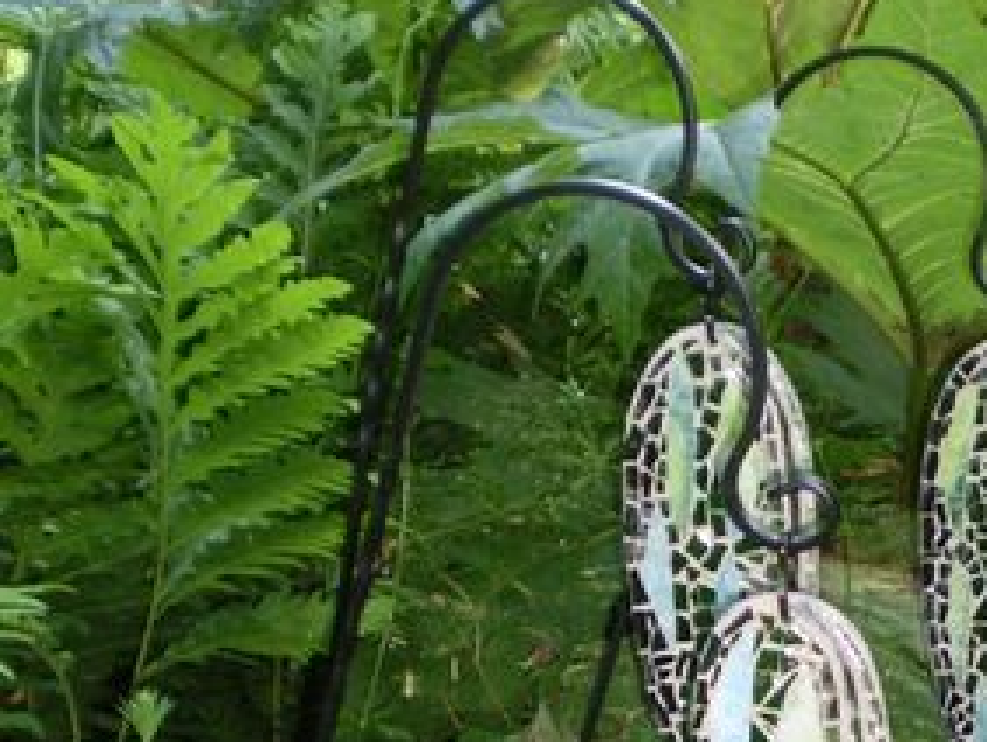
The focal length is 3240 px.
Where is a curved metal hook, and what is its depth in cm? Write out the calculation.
Pixel: (467, 29)
Endpoints: (414, 124), (670, 40)
Size in pixels = √((670 - 414)² + (124 - 40)²) = 269 px
Actual size ≈ 16.9 cm
Distance = focal length · actual size / size in pixels = 3240 · 16.9 / 269 = 203.6 cm
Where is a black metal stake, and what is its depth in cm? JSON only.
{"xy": [372, 530], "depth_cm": 199.0}
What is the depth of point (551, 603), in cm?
261.6
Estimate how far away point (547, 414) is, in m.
2.630
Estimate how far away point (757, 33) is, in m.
2.751
